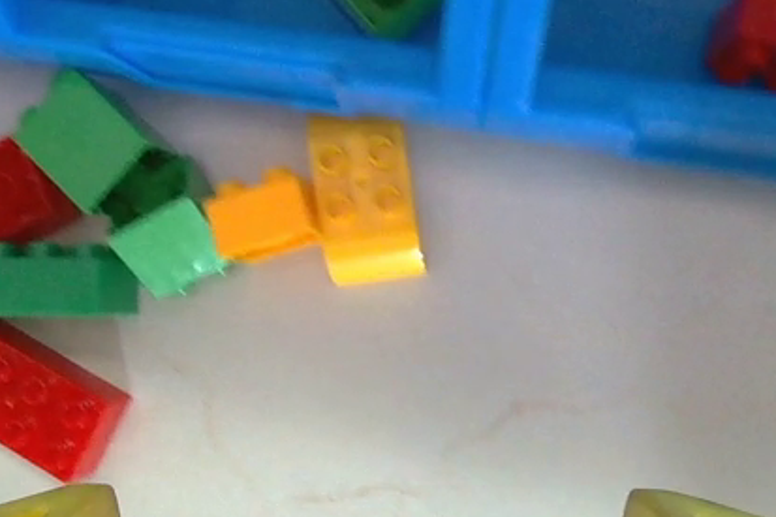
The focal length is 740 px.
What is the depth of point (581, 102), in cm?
19.5
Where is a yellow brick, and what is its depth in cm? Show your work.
Pixel: (363, 202)
Endpoints: (317, 204), (411, 190)
Size in the image = sqrt((411 - 317)^2 + (204 - 190)^2) = 95 px
Real size ≈ 3.1 cm
Distance = focal length * real size / size in the image = 740 * 3.1 / 95 = 24.1 cm
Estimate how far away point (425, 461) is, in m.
0.25
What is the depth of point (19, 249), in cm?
25.1
